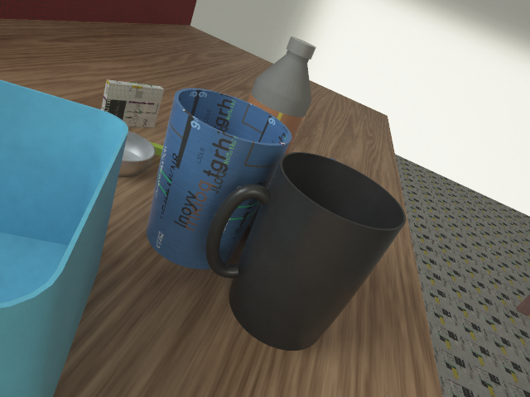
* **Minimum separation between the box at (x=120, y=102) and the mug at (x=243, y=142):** 152mm
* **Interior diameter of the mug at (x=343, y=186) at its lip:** 90mm
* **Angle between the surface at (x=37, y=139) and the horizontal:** 90°
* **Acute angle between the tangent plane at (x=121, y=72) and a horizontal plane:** 0°
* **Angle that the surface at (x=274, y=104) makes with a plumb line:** 0°
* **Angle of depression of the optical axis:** 27°
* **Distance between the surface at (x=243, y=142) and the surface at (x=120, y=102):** 277mm
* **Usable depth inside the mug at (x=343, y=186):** 115mm
